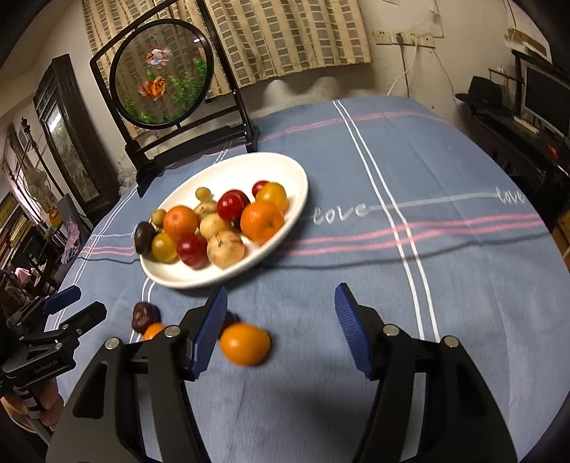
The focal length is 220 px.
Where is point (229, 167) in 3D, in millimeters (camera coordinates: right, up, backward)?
(-93, 115, -371)

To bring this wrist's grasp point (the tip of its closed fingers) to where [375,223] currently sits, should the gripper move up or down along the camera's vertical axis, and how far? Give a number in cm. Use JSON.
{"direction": "up", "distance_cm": 4.6}

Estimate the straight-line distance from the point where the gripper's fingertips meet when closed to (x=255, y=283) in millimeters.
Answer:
91

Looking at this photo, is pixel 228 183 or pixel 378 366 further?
pixel 228 183

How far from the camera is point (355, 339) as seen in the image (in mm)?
82

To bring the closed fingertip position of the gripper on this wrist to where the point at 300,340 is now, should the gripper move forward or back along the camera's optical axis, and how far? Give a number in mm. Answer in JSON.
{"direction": "forward", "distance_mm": 33}

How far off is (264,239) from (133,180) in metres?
1.554

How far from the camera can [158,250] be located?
0.818 ft

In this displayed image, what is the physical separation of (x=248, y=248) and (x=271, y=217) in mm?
52

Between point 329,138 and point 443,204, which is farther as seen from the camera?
point 329,138

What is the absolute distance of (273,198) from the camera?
0.248 meters

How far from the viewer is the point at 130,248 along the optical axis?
1.099 feet

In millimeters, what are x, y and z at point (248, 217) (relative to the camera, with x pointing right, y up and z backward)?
(-33, 16, -218)

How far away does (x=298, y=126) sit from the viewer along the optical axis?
46.4 cm

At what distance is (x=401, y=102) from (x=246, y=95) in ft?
2.659

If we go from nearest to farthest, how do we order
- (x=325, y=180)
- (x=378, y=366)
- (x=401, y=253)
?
(x=378, y=366)
(x=401, y=253)
(x=325, y=180)

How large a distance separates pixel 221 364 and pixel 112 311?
215 millimetres

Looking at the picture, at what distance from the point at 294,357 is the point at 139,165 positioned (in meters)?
0.630

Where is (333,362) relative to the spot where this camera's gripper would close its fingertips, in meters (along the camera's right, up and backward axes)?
(0.038, -0.062, -0.013)

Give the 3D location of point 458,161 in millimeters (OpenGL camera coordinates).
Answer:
(264, 106, -235)

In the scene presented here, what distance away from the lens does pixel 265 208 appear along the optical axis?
21.7 cm

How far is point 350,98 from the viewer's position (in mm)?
513

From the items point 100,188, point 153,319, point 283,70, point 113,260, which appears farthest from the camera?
point 100,188

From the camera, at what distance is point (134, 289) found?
257 millimetres

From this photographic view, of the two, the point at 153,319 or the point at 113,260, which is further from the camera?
the point at 113,260

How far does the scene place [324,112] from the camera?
478mm

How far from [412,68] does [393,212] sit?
107.6 cm
